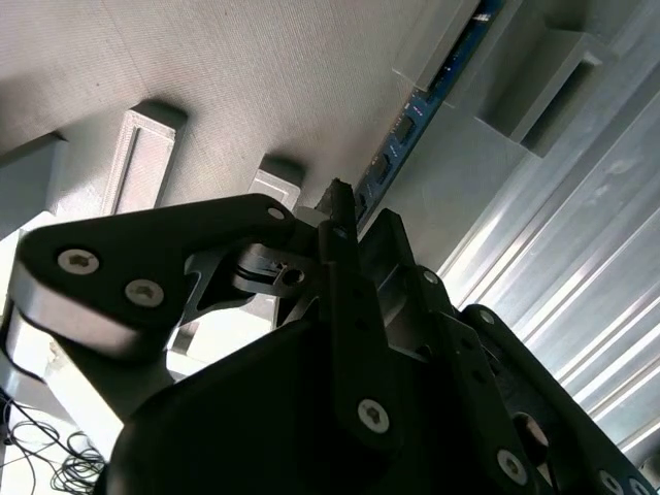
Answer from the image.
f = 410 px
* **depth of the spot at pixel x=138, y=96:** 144mm
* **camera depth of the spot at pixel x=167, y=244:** 85mm
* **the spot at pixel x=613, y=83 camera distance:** 149mm
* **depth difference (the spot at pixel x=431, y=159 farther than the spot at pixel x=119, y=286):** 87mm
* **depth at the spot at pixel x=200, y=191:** 162mm
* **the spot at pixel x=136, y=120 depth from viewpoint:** 137mm
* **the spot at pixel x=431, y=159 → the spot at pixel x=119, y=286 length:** 123mm
